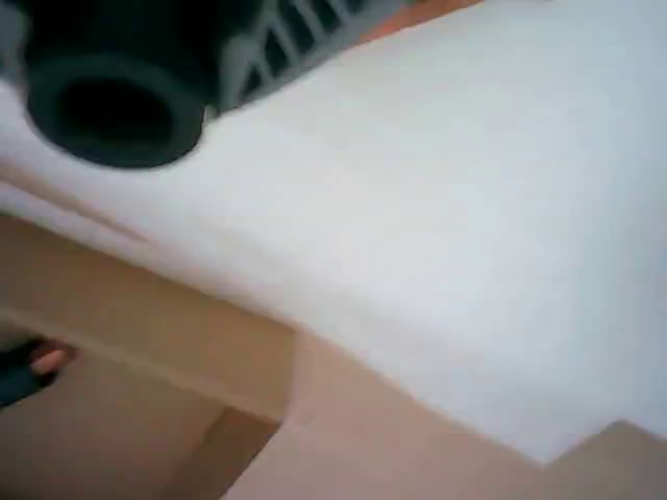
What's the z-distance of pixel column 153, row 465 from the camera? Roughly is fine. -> 24 centimetres
